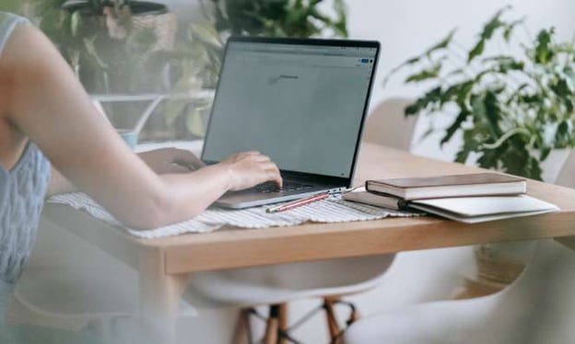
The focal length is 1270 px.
Query: What distance separates the laptop keyboard at pixel (285, 188) from the camera?
Result: Roughly 199 centimeters
Query: Can you tell me whether the spot at (574, 77) or the pen at pixel (299, 202) is closer to the camera?
Result: The pen at pixel (299, 202)
Query: How far does the camera sit from the spot at (388, 135)?
Result: Roughly 304 centimeters
